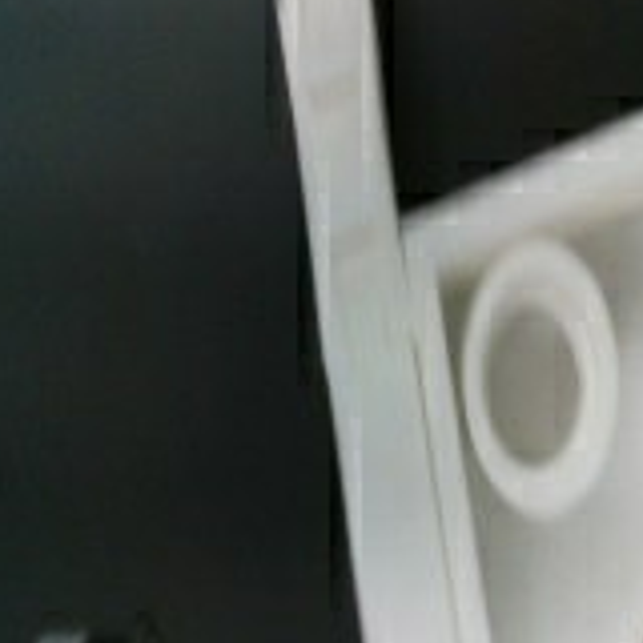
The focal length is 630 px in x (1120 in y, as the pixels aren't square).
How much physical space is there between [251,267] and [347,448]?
2.14 inches

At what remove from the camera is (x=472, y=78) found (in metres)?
0.179

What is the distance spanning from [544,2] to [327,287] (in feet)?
0.260

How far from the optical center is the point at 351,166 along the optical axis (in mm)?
154

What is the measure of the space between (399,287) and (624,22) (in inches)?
3.12

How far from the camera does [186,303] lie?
19.4cm

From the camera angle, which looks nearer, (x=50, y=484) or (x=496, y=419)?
(x=496, y=419)

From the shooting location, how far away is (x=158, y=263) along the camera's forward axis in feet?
0.647

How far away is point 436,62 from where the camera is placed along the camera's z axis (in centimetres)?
18.2

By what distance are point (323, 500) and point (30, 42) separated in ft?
0.414

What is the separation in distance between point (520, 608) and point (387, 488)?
0.145ft

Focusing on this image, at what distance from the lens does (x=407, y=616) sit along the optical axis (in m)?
0.145

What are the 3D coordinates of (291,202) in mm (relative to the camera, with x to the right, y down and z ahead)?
(-9, -20, 188)

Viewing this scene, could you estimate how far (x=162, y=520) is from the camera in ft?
0.630

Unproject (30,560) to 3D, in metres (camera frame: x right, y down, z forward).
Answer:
(-0.089, 0.041, 0.202)

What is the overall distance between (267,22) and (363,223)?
6.1 centimetres

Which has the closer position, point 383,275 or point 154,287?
point 383,275

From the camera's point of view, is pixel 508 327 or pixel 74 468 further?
pixel 74 468

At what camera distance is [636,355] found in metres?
0.160

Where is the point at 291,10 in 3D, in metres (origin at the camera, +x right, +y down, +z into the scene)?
(-0.007, -0.043, 0.159)

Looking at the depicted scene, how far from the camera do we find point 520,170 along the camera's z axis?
0.173 metres
